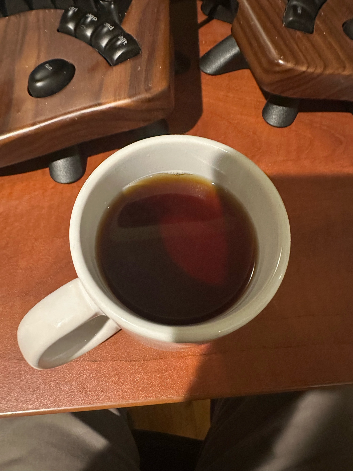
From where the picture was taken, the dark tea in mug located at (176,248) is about 8.7 inches away.
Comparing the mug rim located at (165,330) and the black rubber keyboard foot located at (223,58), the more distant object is the black rubber keyboard foot.
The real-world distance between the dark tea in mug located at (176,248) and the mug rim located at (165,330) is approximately 2.6 inches.
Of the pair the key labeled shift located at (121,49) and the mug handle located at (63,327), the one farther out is the key labeled shift.
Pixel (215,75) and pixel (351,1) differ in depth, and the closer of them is pixel (351,1).
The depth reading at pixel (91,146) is 10.8 inches.
